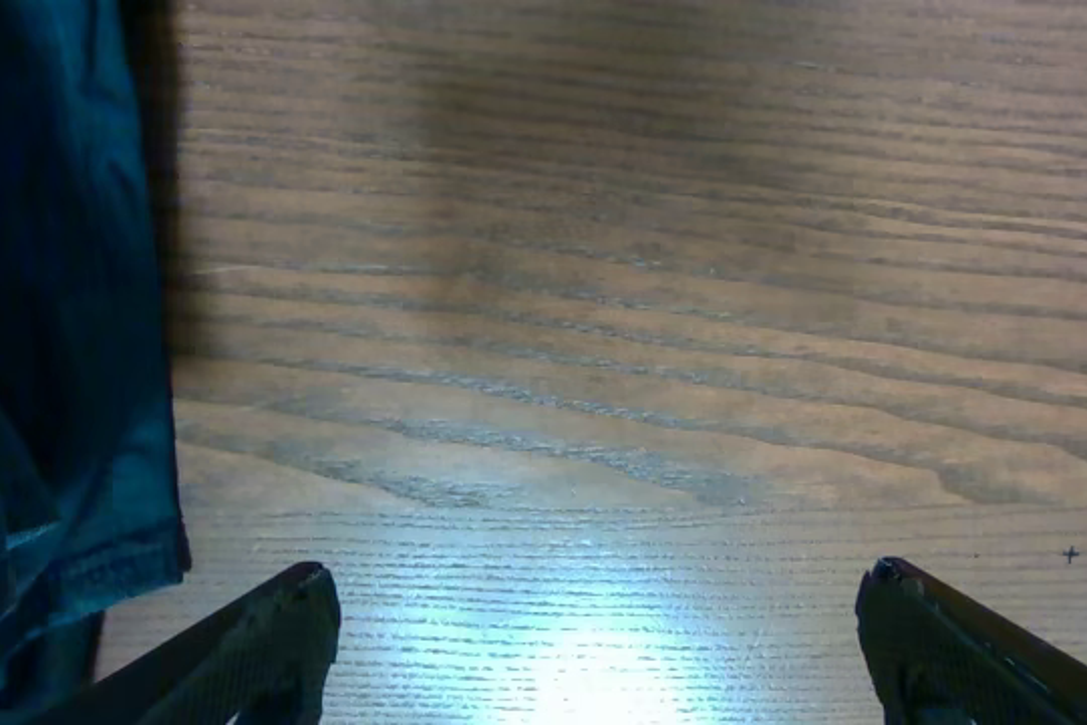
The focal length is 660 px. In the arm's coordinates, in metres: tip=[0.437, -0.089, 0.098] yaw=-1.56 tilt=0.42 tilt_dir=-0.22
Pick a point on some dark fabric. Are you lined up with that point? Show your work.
Dark fabric: at (65, 504)
Spot straight below the gripper: (562, 458)
Offset right in the picture: about -0.126 m
Offset up in the picture: about -0.007 m
Picture right, in the arm's axes = (cos(yaw), sin(yaw)) = (cos(-1.56), sin(-1.56)) = (0.011, -1.000)
Picture up, in the arm's axes = (-sin(yaw), cos(yaw)) = (1.000, 0.011)
Move = offset right * picture right + offset up * picture up = -0.126 * (0.011, -1.000) + (-0.007) * (1.000, 0.011) = (-0.008, 0.126) m
New position = tip + move = (0.437, -0.089) + (-0.008, 0.126) = (0.429, 0.037) m
Length of the move = sqrt((-0.008)^2 + 0.126^2) = 0.126 m
Lined up (within 0.02 m)? 0.126 >= 0.02, so no
